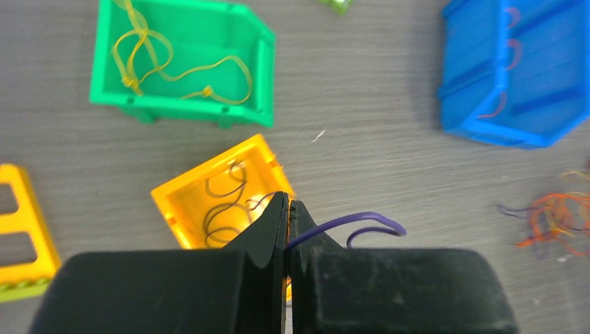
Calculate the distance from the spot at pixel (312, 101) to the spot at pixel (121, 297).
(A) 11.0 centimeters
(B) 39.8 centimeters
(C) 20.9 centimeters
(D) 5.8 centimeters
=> B
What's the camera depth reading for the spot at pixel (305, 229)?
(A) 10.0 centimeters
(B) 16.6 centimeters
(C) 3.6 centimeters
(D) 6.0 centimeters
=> A
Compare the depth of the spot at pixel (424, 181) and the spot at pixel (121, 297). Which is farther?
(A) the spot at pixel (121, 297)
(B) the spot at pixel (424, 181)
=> B
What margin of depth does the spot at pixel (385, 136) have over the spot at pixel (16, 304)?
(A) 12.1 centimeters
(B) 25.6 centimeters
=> A
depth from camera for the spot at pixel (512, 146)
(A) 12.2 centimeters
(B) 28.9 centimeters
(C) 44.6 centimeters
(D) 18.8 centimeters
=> C
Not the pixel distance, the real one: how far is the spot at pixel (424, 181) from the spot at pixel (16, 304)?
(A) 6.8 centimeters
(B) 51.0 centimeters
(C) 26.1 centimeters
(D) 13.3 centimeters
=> B
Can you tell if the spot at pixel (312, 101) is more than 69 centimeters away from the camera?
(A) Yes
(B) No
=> B
